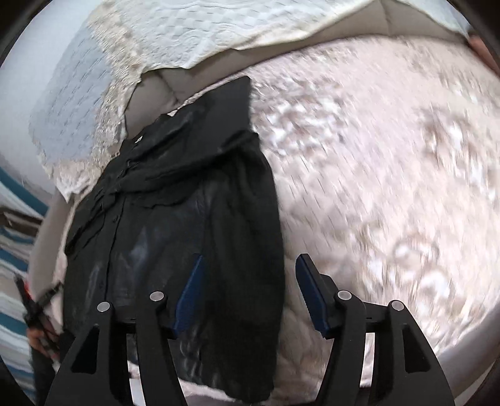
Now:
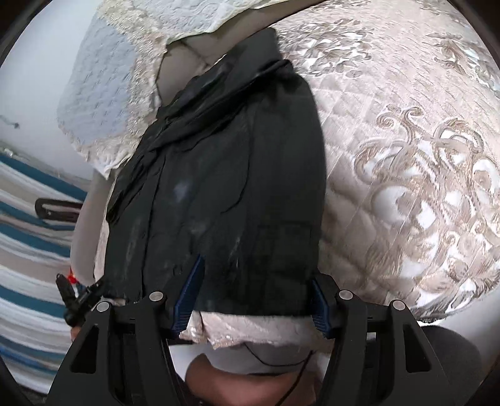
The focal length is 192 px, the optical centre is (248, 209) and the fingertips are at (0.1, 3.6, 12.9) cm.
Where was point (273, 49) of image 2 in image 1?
[243, 114]
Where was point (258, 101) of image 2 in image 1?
[218, 179]
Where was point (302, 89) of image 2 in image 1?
[263, 176]
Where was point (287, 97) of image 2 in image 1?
[248, 182]
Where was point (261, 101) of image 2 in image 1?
[218, 180]
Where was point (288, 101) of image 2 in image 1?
[248, 187]
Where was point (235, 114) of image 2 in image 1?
[193, 188]
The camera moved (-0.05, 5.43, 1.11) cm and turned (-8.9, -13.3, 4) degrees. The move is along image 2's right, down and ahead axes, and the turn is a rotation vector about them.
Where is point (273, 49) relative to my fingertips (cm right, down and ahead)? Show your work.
In image 1: (243, 114)
Lens distortion: too large to triangulate
Depth ≈ 18.2 cm
Right of the camera ≈ 3.3 cm
Down from the camera ≈ -20.8 cm
From the fingertips = (right, down, depth) - fingertips = (3.3, -20.8, 18.2) - (0.1, 3.6, 12.9) = (3.2, -24.4, 5.3) cm
Would closing now pinch that exact spot? no
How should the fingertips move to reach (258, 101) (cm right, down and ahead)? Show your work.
In image 1: (218, 179)
Lens distortion: too large to triangulate
Depth ≈ 17.6 cm
Right of the camera ≈ 1.0 cm
Down from the camera ≈ -11.2 cm
From the fingertips = (right, down, depth) - fingertips = (1.0, -11.2, 17.6) - (0.1, 3.6, 12.9) = (0.9, -14.8, 4.7) cm
Would closing now pinch that exact spot? no
